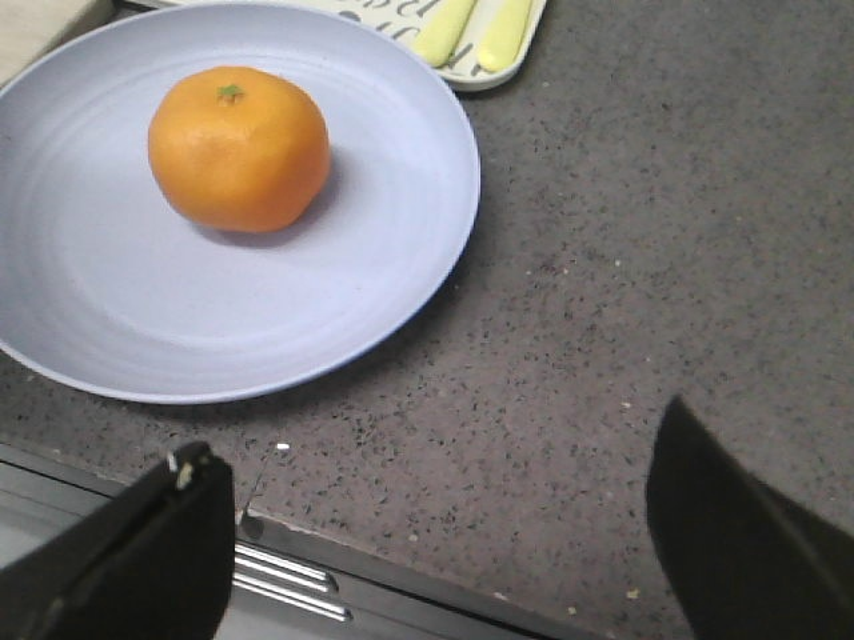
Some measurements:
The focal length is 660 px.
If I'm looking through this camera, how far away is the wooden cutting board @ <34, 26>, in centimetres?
Roughly 35.3 centimetres.
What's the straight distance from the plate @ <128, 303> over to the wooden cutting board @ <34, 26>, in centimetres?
That's roughly 18.5 centimetres.
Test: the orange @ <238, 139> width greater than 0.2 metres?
no
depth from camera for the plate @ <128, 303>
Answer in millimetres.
Close to 280 millimetres.
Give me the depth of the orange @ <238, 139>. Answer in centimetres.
25.4 centimetres, roughly.
